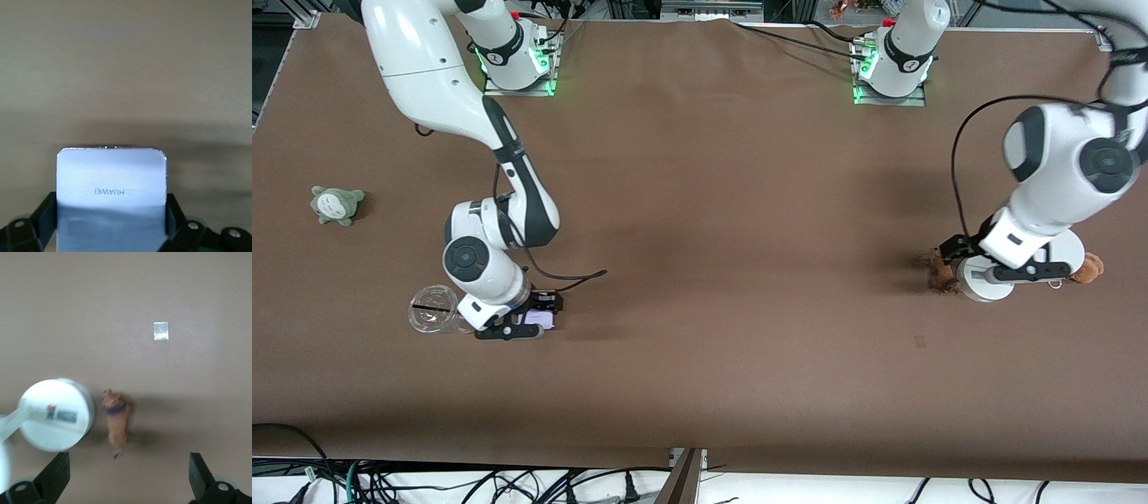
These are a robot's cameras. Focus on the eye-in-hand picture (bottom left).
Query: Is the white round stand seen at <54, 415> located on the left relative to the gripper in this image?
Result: Yes
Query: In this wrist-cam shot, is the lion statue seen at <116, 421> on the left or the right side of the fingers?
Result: Left
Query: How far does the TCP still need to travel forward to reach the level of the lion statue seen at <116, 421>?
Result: About 14.0 cm
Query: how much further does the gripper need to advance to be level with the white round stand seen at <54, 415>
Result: About 17.1 cm
